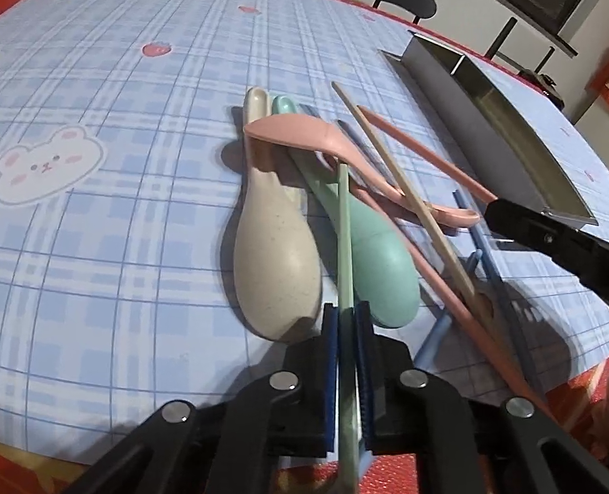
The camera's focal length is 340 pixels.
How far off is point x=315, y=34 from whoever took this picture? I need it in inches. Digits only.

12.8

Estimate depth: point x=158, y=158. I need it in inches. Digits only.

6.4

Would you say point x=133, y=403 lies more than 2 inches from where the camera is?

yes

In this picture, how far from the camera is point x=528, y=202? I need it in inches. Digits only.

7.9

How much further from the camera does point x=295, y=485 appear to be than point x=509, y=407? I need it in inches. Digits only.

1.5

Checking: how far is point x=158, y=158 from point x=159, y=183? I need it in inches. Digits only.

0.7

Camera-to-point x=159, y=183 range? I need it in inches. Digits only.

6.1

